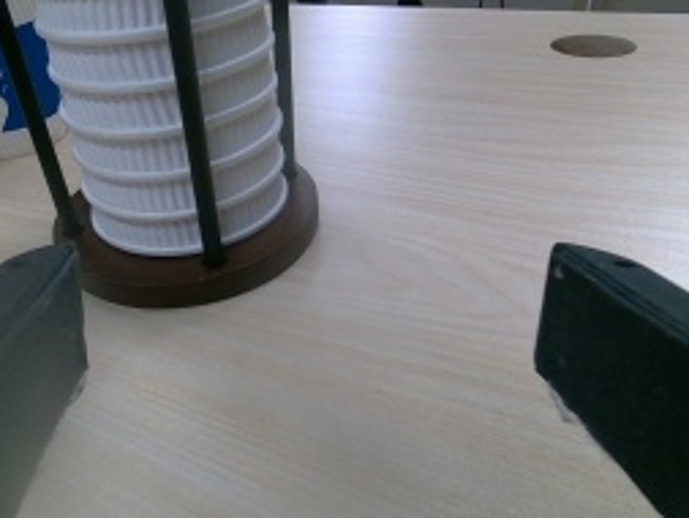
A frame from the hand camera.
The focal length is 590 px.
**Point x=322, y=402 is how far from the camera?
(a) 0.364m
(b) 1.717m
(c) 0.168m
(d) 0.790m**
(c)

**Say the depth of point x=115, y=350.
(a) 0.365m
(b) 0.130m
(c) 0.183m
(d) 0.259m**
(c)

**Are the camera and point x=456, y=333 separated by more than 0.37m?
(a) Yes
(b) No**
(b)

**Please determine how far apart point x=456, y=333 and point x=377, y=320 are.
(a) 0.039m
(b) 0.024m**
(b)

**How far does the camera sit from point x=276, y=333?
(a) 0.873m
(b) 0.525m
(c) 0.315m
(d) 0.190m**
(d)

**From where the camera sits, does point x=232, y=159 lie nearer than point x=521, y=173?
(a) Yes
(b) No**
(a)

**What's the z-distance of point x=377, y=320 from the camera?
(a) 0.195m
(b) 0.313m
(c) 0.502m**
(a)

